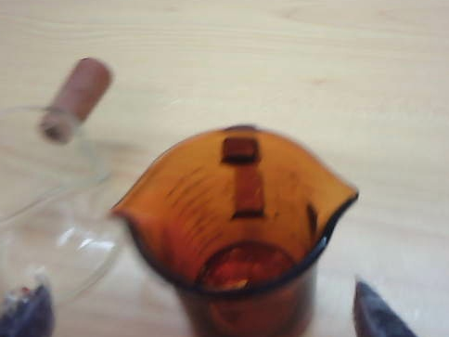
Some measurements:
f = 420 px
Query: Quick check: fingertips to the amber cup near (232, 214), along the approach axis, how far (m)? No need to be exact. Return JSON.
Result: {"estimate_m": 0.06}
